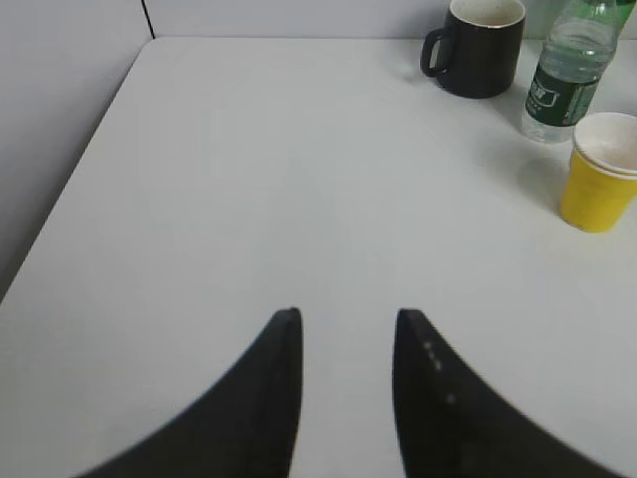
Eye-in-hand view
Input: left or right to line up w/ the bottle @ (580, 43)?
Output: right
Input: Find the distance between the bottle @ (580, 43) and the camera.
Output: 45.7 cm
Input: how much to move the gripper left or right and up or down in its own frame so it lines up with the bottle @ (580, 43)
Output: 21.1 cm right; 4.7 cm up
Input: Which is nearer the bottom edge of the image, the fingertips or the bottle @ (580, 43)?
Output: the fingertips
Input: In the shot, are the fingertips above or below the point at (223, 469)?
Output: above
